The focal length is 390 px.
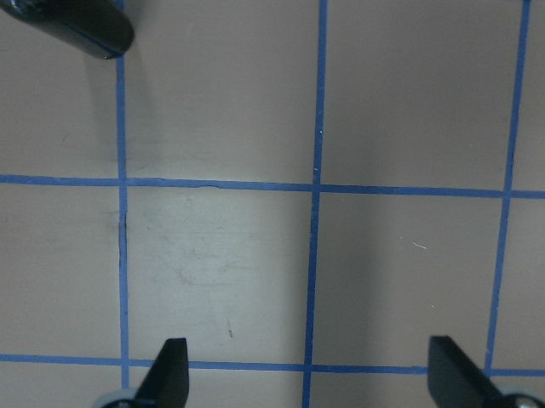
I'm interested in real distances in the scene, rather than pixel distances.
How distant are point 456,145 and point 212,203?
31.3 centimetres

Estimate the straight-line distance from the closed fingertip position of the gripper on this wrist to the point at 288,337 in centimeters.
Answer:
37.6

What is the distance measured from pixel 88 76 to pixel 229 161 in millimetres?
198

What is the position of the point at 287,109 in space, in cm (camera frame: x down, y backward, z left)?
(-11.5, -48.1, -1.4)

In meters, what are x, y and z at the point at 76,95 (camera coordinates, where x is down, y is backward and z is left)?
(-0.131, -0.477, 0.243)

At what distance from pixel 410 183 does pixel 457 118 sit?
0.097 meters

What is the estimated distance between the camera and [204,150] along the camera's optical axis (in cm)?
48.7

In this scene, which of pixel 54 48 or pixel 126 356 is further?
pixel 126 356

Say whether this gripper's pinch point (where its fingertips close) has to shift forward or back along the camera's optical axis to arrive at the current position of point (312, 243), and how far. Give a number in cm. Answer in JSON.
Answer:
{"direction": "forward", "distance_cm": 34.2}

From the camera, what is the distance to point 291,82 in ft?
1.567

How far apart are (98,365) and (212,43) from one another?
439 millimetres

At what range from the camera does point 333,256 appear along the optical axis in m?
0.505

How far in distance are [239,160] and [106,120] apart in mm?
170

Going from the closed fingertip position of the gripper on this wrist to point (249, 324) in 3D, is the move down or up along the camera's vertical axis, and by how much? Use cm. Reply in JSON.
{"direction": "down", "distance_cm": 10.0}

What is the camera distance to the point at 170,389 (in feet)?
0.404

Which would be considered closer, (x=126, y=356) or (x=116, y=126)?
(x=116, y=126)

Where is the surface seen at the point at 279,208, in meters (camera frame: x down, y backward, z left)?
(0.007, -0.496, -0.004)

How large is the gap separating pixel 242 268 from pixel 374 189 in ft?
0.639

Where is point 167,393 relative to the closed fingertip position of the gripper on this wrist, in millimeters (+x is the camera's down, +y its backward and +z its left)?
(-1, 41, 45)

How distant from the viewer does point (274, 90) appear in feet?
1.570

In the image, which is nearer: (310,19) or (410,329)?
(310,19)

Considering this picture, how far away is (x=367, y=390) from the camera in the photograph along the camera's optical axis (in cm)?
52.7

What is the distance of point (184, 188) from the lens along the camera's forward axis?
492 mm

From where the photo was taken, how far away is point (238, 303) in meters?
0.511

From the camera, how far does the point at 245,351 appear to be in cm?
51.9
